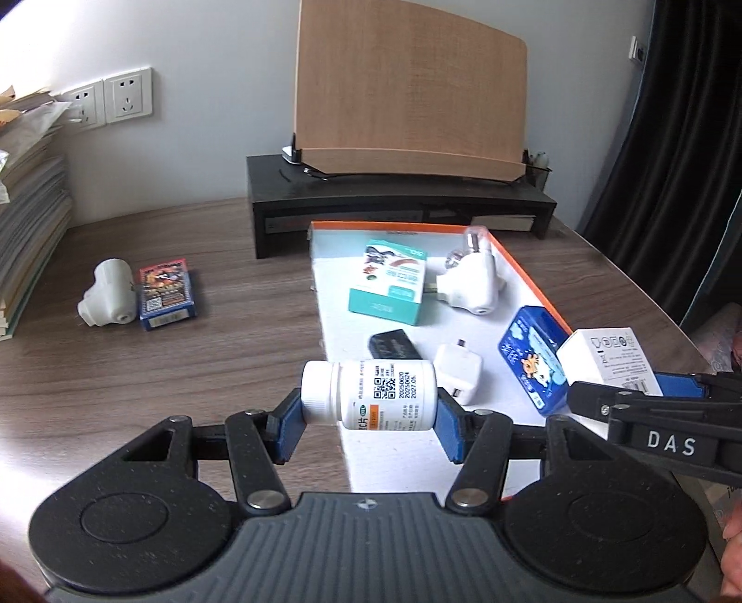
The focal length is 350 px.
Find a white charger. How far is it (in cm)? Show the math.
Position in the image: (457, 373)
Endpoints: (436, 353), (478, 387)
Size in pixels = sqrt((478 - 436)^2 + (387 - 353)^2) = 54 px
True size: about 4.4 cm
Depth = focal length * true size / size in pixels = 350 * 4.4 / 54 = 28.5 cm
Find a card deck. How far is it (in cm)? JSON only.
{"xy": [164, 292], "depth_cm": 31.1}
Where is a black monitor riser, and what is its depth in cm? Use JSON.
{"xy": [399, 199], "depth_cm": 41.6}
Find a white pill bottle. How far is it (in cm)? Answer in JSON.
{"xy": [368, 394], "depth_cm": 13.3}
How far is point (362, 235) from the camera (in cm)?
40.5
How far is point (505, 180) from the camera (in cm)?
51.3
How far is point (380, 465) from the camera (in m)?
0.231
